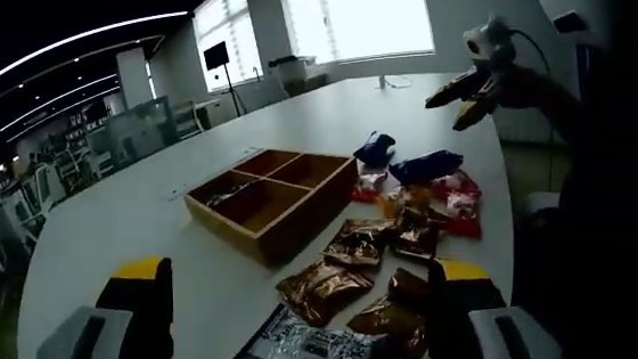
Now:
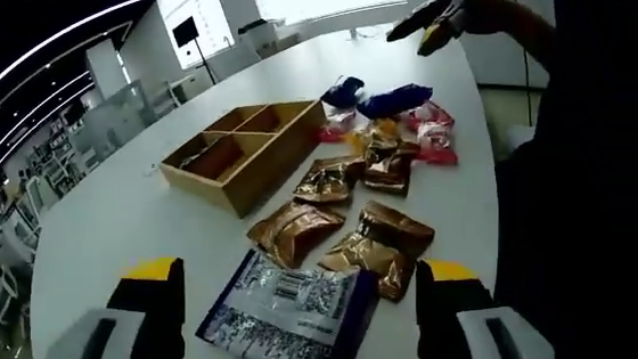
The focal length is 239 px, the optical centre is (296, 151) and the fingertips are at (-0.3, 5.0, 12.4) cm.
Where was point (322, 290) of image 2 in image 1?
[351, 350]
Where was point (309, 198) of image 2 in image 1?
[340, 259]
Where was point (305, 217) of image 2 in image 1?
[337, 278]
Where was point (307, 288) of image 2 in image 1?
[337, 348]
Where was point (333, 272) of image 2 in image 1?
[362, 335]
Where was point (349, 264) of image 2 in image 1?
[377, 328]
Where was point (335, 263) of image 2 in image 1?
[365, 327]
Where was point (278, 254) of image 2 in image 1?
[308, 312]
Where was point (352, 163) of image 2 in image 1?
[384, 229]
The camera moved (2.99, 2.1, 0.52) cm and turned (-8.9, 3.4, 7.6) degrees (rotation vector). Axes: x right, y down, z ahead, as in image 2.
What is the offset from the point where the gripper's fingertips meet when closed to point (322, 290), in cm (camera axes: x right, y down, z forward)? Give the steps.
Match in image 1: (351, 350)
Lens distortion: too large to triangulate
Depth by eye ≈ 13.3 cm
Right of the camera ≈ 1.6 cm
Down from the camera ≈ 8.8 cm
Offset = (right, down, depth) - fingertips = (1.6, 8.8, 13.3) - (-0.3, 5.0, 12.4) = (1.9, 3.8, 0.9) cm
Between the fingers? no
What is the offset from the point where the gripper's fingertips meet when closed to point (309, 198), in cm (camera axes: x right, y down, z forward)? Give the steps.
Match in image 1: (340, 259)
Lens distortion: too large to triangulate
Depth by eye ≈ 23.2 cm
Right of the camera = (x - centre x) × depth / focal length = (309 - 296) × 23.2 / 239 = 1.3 cm
Down from the camera = (y - centre y) × depth / focal length = (198 - 151) × 23.2 / 239 = 4.6 cm
Offset = (right, down, depth) - fingertips = (1.3, 4.6, 23.2) - (-0.3, 5.0, 12.4) = (1.6, -0.4, 10.8) cm
Between the fingers? no
